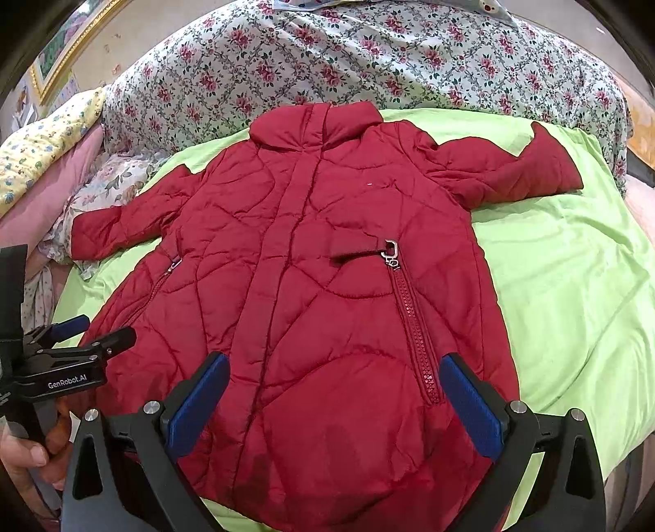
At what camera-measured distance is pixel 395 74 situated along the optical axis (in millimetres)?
401

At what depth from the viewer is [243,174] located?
400 millimetres

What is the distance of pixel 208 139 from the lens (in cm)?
55.1

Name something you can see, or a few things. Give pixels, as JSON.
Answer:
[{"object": "yellow pillow", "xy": [44, 155]}]

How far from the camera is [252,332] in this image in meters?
0.238

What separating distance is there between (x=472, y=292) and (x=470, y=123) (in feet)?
1.566

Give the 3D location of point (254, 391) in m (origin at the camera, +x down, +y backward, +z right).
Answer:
(0.101, -0.204, -0.070)

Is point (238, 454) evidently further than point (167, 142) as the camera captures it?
No

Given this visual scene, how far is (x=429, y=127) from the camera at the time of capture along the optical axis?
0.423 metres

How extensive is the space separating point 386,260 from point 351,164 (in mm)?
207

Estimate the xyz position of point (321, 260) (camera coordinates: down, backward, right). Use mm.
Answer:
(-21, -271, -11)

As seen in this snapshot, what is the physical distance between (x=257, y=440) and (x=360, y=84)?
639mm

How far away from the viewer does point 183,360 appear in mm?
229

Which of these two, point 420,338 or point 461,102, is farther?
point 461,102

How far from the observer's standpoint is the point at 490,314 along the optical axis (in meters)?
0.151

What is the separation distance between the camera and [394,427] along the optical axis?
0.137 meters

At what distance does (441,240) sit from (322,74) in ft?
1.552
